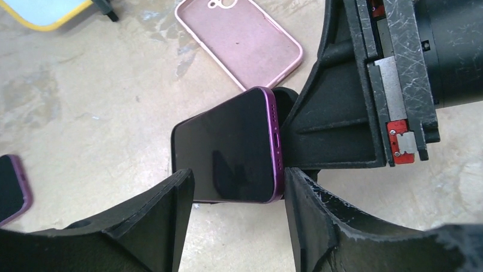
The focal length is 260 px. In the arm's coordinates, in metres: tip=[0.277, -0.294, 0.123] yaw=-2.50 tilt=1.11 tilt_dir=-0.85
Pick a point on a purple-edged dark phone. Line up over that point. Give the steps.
Purple-edged dark phone: at (12, 195)
Going straight down, the gripper lands at: (245, 176)
Offset right in the image ≈ -0.269 m
Offset up in the image ≈ -0.009 m
Image right, in the arm's axes = (cos(yaw), sin(yaw)) = (cos(-2.50), sin(-2.50)) = (-0.801, -0.598)
Image up, in the arm's axes = (-sin(yaw), cos(yaw)) = (0.598, -0.801)
Move = offset right · image right + offset up · image up = -0.269 · (-0.801, -0.598) + (-0.009) · (0.598, -0.801) = (0.210, 0.168) m
Target = tip + move = (0.277, -0.294) + (0.210, 0.168) = (0.487, -0.126) m
Distance to move = √(0.210² + 0.168²) = 0.269 m
Lined up to begin with (within 0.02 m)? 0.269 ≥ 0.02, so no
